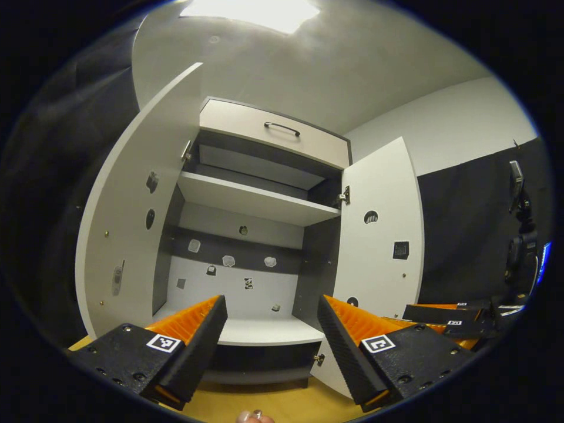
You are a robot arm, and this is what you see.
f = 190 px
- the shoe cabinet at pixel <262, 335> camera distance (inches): 16.9
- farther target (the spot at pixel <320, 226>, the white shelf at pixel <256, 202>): spot at pixel <320, 226>
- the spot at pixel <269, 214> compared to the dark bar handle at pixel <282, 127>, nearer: dark bar handle at pixel <282, 127>
